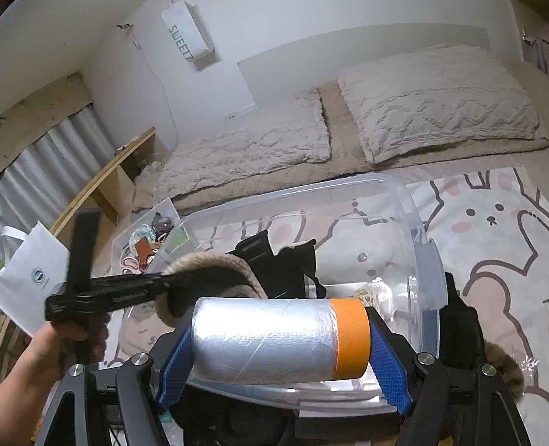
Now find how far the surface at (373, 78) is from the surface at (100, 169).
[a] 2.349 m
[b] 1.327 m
b
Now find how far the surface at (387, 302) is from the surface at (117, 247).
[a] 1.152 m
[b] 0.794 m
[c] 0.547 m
b
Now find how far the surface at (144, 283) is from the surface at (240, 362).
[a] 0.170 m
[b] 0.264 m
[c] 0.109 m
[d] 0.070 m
a
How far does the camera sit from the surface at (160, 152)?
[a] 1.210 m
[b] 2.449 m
a
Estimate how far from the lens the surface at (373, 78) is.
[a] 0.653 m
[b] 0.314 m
a
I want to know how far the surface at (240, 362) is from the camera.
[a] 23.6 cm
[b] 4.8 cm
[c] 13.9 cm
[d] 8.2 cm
d
